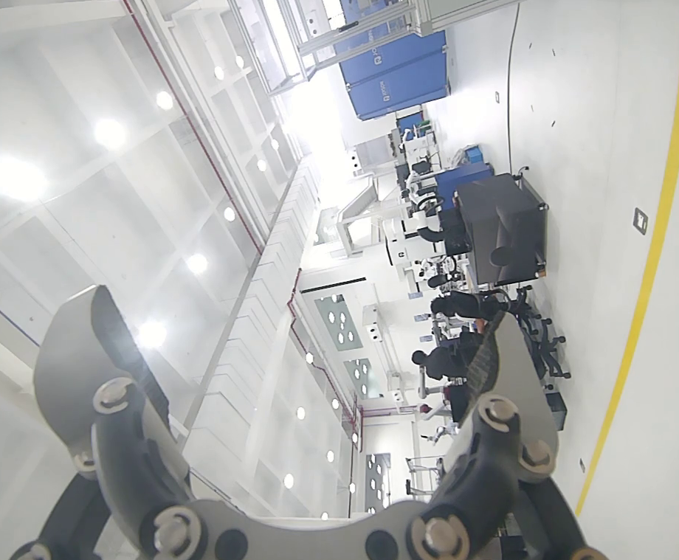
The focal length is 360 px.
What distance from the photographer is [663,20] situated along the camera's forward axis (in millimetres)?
1214

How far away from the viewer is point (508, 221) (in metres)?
2.964

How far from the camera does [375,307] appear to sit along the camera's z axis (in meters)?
6.830

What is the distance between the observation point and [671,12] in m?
1.169

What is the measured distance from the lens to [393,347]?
7111mm

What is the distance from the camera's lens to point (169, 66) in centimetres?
543.3
